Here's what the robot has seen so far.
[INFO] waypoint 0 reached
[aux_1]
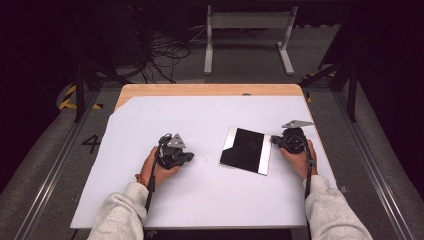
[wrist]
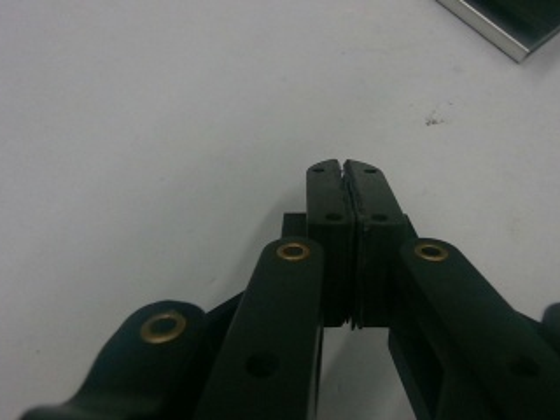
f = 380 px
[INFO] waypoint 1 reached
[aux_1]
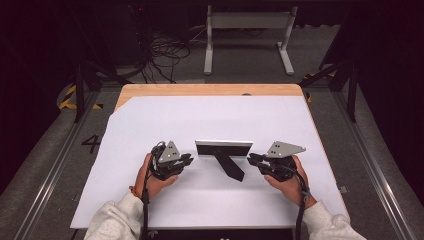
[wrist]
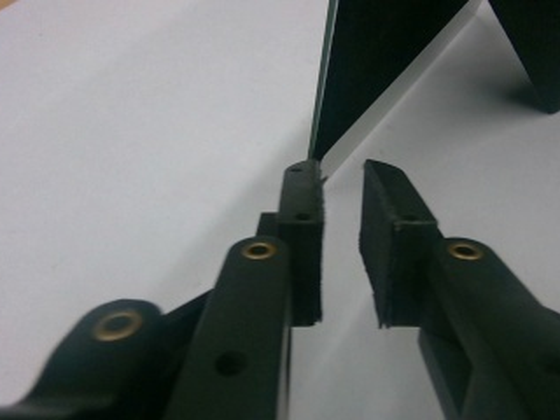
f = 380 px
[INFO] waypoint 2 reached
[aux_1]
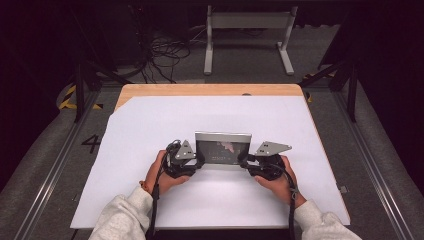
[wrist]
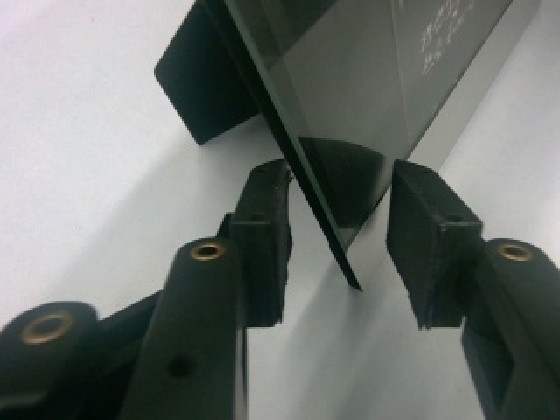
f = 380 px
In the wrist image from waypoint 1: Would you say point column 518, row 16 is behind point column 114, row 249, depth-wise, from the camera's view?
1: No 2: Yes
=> 1: No
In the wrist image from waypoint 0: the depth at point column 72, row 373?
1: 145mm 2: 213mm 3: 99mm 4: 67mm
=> 3: 99mm
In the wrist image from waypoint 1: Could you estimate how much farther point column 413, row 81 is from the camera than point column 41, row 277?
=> 27mm.
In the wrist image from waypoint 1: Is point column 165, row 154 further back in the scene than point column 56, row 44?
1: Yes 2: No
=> 2: No
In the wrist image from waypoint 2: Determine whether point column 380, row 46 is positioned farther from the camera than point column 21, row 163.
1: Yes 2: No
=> 2: No
